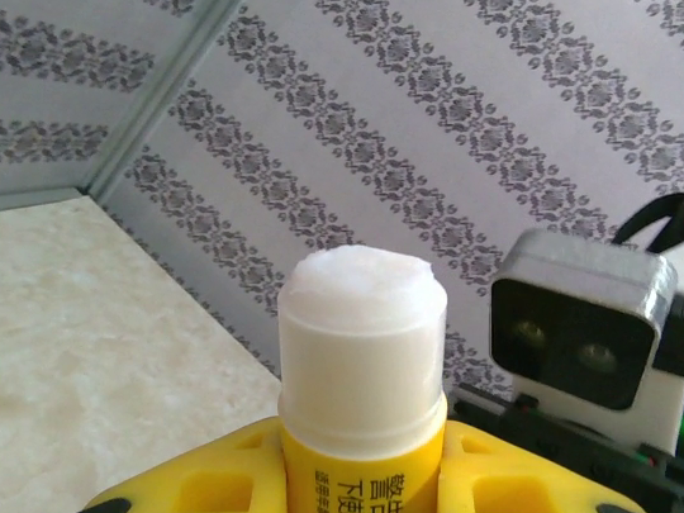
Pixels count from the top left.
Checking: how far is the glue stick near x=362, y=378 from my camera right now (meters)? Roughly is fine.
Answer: 0.06 meters.
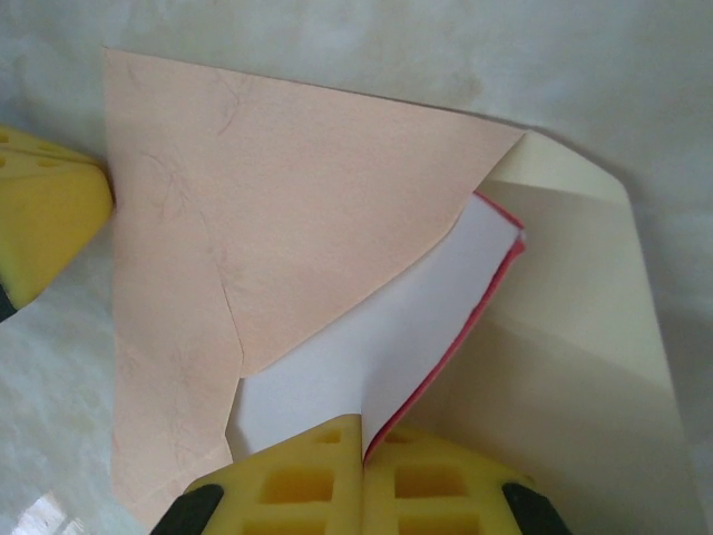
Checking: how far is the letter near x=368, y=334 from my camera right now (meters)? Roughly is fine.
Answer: 0.10 meters.
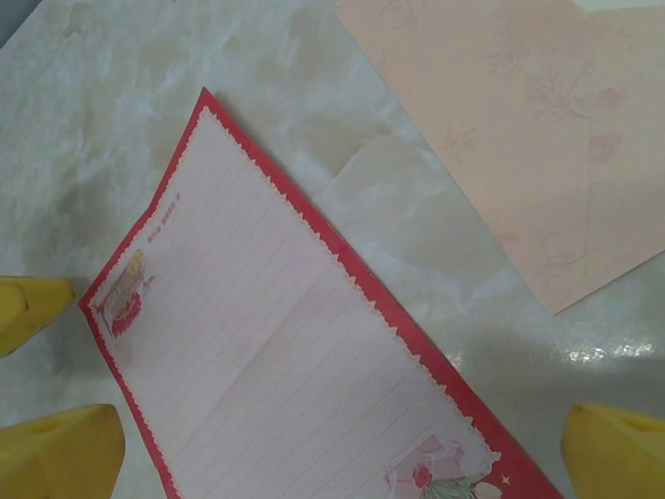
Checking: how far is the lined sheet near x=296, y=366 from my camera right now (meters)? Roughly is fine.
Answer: 0.20 meters.
